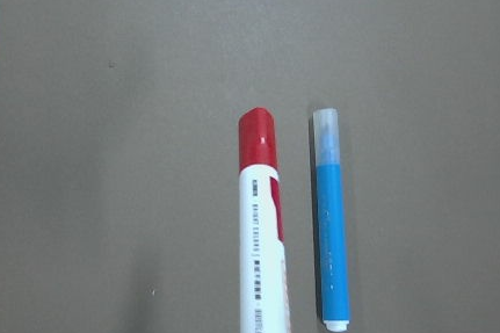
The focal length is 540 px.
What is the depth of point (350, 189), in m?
0.342
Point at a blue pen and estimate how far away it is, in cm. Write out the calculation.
Position in the image: (330, 209)
Edges: (324, 109), (337, 331)
Size in pixels = √((337 - 324)² + (331 - 109)²) = 222 px
Actual size ≈ 13.3 cm
Distance from the camera = focal length · actual size / size in pixels = 540 · 13.3 / 222 = 32.4 cm
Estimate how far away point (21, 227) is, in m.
0.291
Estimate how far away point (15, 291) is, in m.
0.284
